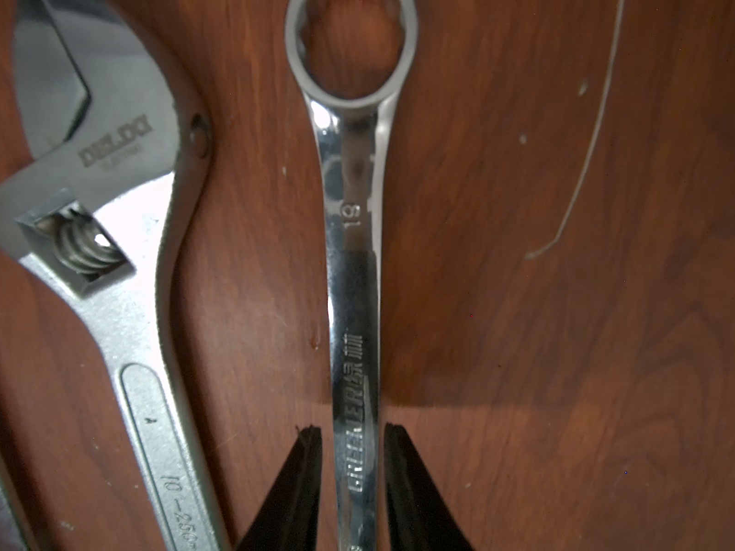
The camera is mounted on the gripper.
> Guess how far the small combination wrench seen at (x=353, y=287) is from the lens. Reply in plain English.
The camera is separated from the small combination wrench seen at (x=353, y=287) by 8.1 cm.
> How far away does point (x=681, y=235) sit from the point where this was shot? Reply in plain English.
Point (x=681, y=235) has a depth from the camera of 8.6 cm.
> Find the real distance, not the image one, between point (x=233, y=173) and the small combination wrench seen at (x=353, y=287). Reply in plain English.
The distance separating point (x=233, y=173) and the small combination wrench seen at (x=353, y=287) is roughly 4.3 cm.
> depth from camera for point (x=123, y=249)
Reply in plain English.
Relative to the camera, point (x=123, y=249) sits at a depth of 7.7 cm.
